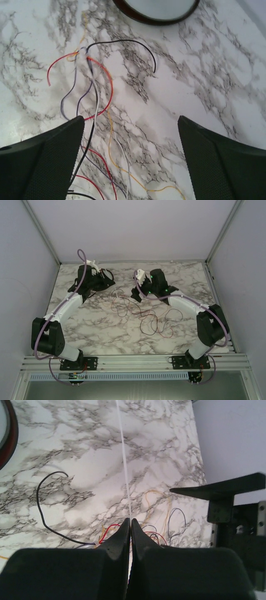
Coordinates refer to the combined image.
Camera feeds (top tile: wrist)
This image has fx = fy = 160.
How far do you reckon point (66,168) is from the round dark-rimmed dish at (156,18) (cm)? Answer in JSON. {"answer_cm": 32.2}
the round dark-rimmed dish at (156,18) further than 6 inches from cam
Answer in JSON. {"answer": true}
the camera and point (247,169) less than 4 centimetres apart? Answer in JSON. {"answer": false}
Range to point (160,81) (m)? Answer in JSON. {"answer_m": 0.328}
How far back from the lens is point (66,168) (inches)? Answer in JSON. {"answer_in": 4.3}
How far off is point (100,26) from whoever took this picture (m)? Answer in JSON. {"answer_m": 0.349}
